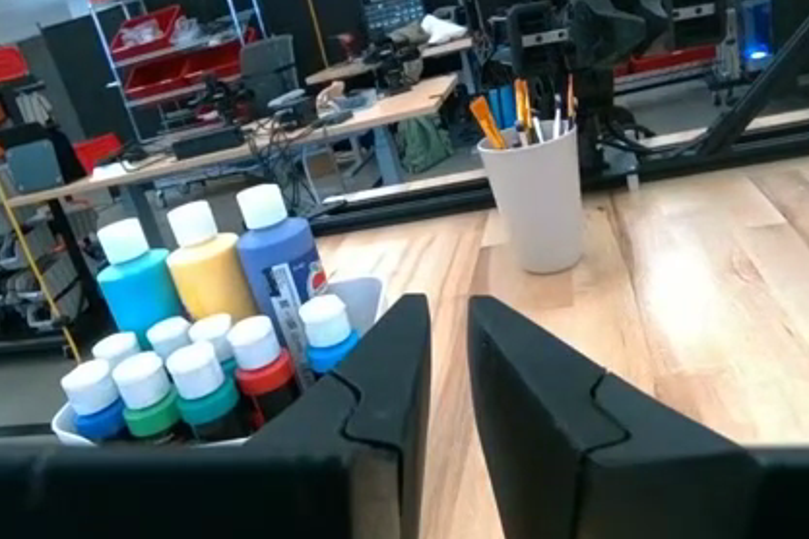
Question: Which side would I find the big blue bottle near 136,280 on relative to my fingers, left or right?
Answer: left

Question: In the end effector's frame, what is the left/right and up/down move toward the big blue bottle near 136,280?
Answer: 177 millimetres to the left and 120 millimetres down

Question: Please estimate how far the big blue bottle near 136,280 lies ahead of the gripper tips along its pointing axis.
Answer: ~269 millimetres

